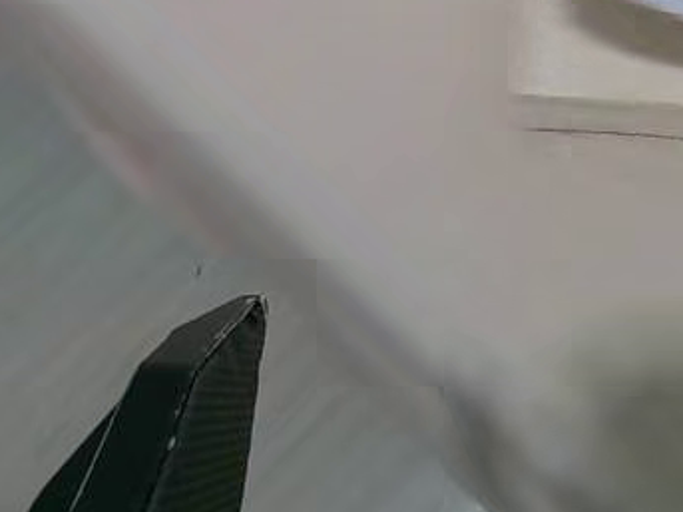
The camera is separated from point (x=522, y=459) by 0.241 m.
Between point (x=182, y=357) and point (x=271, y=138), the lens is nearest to point (x=182, y=357).
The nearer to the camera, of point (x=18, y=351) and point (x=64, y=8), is point (x=64, y=8).
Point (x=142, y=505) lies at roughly 0.073 m from the camera.
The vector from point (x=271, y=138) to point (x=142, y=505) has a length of 0.272 m.
